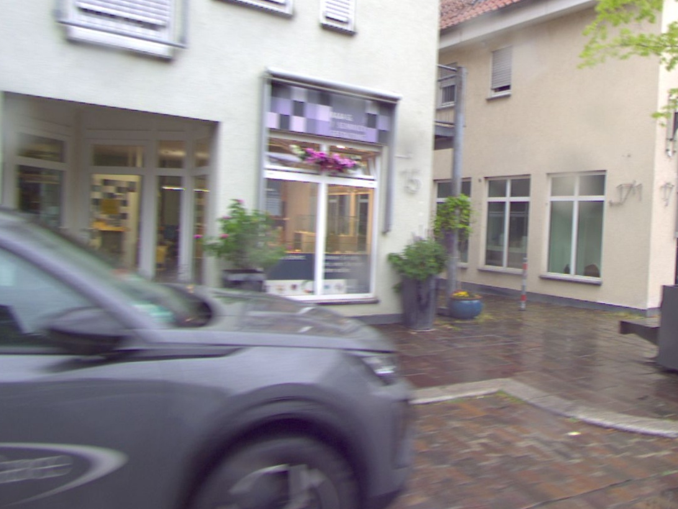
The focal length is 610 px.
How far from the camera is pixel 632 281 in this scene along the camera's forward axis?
10.2m

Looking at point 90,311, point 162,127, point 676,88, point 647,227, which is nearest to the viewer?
point 90,311

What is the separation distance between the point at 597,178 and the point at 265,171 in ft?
22.0

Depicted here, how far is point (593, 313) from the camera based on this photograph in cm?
1095

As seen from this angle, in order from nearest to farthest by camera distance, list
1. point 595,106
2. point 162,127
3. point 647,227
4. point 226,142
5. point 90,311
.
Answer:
point 90,311 < point 226,142 < point 162,127 < point 647,227 < point 595,106

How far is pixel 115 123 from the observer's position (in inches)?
340

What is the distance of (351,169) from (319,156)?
601 mm

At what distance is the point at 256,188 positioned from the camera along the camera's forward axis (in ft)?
24.2

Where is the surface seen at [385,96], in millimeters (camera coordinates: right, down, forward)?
(628, -2019, 8080)

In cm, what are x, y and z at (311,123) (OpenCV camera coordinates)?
(-31, -158, 775)

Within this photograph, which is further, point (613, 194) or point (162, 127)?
point (613, 194)

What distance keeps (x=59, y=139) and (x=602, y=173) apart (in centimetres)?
873

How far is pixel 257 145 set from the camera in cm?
737

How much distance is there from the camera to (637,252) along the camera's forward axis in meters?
10.1

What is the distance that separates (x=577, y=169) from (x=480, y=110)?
3.09 m

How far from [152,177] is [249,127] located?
1813 millimetres

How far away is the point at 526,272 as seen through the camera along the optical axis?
12370 mm

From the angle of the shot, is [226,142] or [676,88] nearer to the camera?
[676,88]

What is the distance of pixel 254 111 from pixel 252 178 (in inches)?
29.8

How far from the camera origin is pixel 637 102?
1011cm

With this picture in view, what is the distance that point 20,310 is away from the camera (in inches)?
96.4

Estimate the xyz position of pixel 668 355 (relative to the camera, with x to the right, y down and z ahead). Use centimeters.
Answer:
(345, 101, 601)

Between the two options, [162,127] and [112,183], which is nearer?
[162,127]
